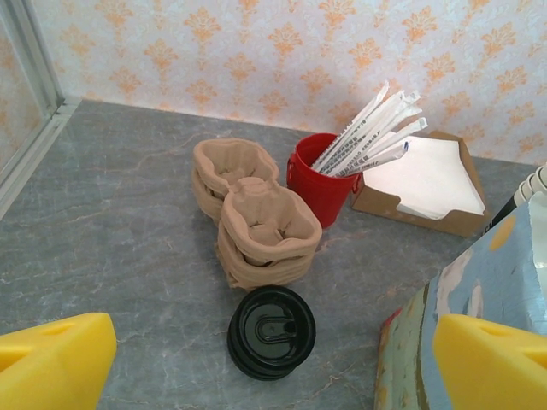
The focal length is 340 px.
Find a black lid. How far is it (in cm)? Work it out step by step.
Location: (272, 325)
Edges: (237, 366), (303, 300)
Size in pixels = sqrt((303 - 237)^2 + (366 - 300)^2) = 93 px
Physical size: about 9.8 cm
Distance from the camera = focal length * physical size / size in pixels = 340 * 9.8 / 93 = 35.8 cm
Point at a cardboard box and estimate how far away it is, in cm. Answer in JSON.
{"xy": [367, 200], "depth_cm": 54.1}
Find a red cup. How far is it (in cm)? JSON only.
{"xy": [323, 192], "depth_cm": 45.9}
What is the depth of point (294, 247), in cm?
35.5
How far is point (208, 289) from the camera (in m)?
0.43
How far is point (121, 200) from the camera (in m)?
0.50
